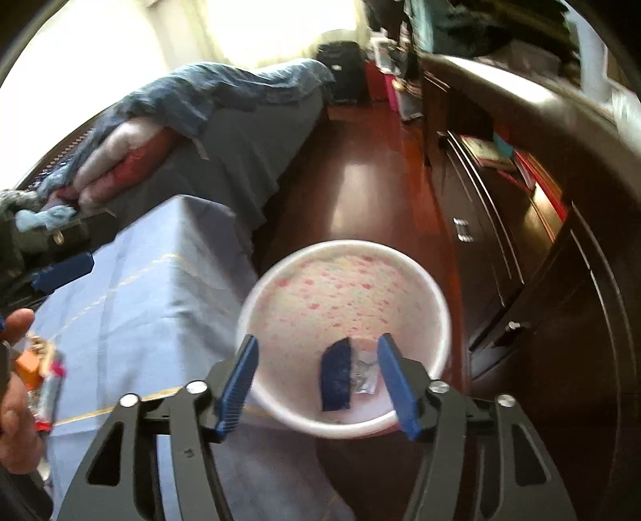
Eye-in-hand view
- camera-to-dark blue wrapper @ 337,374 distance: 16.7 inches.
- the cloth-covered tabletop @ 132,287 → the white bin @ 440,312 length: 13.1 inches.
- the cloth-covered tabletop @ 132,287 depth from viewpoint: 8.7 inches.
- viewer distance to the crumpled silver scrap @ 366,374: 16.3 inches.
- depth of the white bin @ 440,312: 8.6 inches.
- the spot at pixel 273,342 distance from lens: 12.4 inches.
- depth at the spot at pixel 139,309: 7.8 inches.
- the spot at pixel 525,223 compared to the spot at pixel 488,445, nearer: The spot at pixel 488,445.
